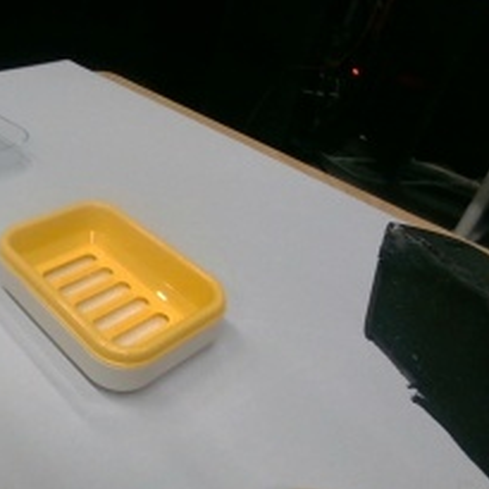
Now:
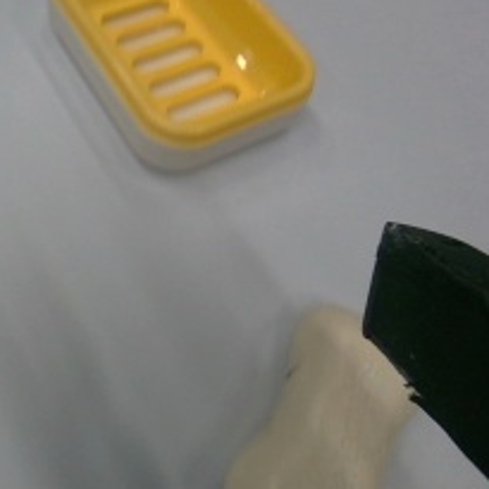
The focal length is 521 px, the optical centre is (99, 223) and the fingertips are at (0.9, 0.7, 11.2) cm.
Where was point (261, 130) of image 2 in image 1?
[194, 344]
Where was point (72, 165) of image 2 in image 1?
[36, 401]
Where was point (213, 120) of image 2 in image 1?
[153, 340]
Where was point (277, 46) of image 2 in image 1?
[189, 274]
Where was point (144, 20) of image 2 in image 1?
[78, 270]
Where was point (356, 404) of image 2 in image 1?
out of view
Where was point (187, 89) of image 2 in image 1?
[125, 320]
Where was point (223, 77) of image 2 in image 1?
[152, 307]
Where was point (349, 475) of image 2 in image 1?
out of view
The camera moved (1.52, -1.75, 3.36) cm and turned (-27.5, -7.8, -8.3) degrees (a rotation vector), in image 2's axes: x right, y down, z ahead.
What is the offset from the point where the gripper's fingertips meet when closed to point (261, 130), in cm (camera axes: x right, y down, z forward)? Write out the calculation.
Match in image 1: (194, 344)
Lens distortion: small
Without the rotation = (194, 344) rotated by (27.5, 7.8, 8.3) degrees = (270, 108)
Shift in y = 108 - 130 = -22 px
Pixels from centre = 108 - 223 = -115 px
Depth = (focal length × move down - pixels from centre × move ahead) / shift = (521 × (-1.75) - (-115) × 3.36) / (-22) = (-911.75 - (-386.4)) / (-22) = -525.35 / (-22) = 23.9 cm
Right of the camera = (x - centre x) × depth / focal length = (261 - 99) × 23.9 / 521 = 7.4 cm
Down from the camera = (y - centre y) × depth / focal length = (130 - 223) × 23.9 / 521 = -4.3 cm
Offset = (right, down, depth) - fingertips = (7.4, -4.3, 23.9) - (0.9, 0.7, 11.2) = (6.5, -5.0, 12.7) cm
Between the fingers? no
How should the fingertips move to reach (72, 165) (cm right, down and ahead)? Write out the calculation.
Match in image 1: (36, 401)
Lens distortion: small
Without the rotation = (36, 401) rotated by (27.5, 7.8, 8.3) degrees = (104, 139)
Shift in x = 104 - 72 = 32 px
Pixels from centre = 104 - 99 = 5 px
Depth = (focal length × move right - pixels from centre × move ahead) / shift = (521 × 1.52 - 5 × 3.36) / 32 = (791.92 - 16.8) / 32 = 775.12 / 32 = 24.2 cm
Right of the camera = (x - centre x) × depth / focal length = (72 - 99) × 24.2 / 521 = -1.3 cm
Down from the camera = (y - centre y) × depth / focal length = (165 - 223) × 24.2 / 521 = -2.7 cm
Offset = (right, down, depth) - fingertips = (-1.3, -2.7, 24.2) - (0.9, 0.7, 11.2) = (-2.2, -3.4, 13.0) cm
Between the fingers? no
